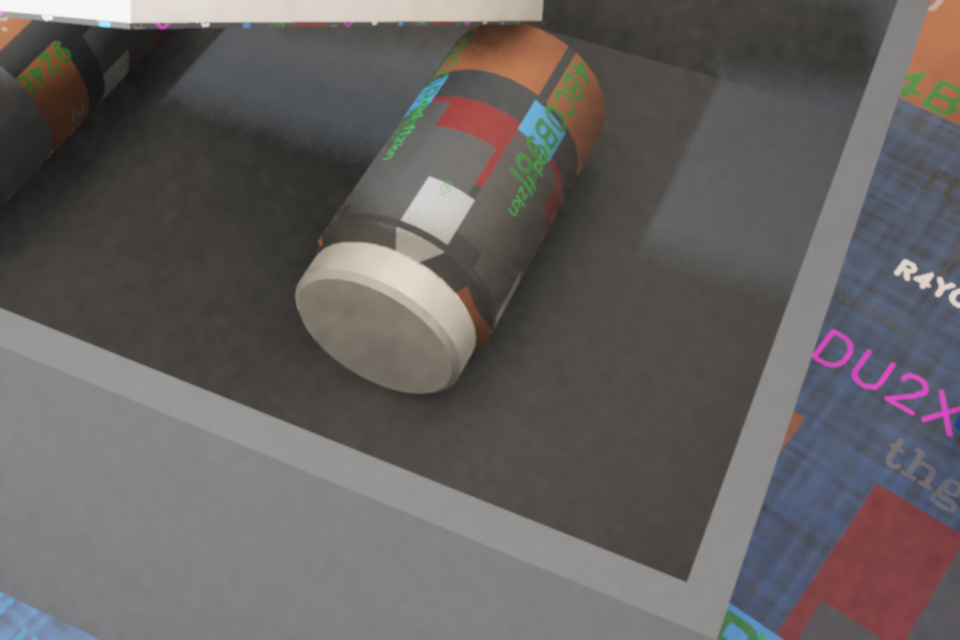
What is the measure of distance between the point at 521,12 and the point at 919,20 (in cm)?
17.4

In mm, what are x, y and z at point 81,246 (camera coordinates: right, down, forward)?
(-144, -27, 405)

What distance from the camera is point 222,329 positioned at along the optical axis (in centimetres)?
38.2

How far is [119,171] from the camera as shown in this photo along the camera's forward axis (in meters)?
0.427

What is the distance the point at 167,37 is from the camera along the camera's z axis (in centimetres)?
47.3

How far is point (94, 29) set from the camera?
411 millimetres

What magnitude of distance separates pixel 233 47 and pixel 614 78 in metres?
0.159

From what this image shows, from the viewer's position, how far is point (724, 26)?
433 millimetres

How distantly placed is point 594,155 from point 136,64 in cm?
19.3

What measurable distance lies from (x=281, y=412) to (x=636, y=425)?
114mm

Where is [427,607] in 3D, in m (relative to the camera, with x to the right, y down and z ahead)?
(-0.009, 0.047, 0.182)

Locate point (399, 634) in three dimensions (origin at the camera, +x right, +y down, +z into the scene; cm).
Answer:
(-1.4, 5.6, 19.9)

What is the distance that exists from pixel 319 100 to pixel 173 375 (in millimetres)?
136

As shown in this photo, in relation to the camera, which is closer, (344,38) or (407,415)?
(407,415)

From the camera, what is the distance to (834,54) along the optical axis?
42.1cm

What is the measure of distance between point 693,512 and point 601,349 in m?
0.065

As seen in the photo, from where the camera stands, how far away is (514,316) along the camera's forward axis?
383mm

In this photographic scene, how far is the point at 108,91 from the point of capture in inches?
17.04

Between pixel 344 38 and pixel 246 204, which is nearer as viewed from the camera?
pixel 246 204

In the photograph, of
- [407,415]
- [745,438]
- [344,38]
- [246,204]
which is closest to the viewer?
[745,438]

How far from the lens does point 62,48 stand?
40.0 cm

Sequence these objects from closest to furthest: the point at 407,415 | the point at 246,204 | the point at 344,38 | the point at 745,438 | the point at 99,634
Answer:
the point at 745,438 < the point at 99,634 < the point at 407,415 < the point at 246,204 < the point at 344,38

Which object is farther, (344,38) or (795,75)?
(344,38)
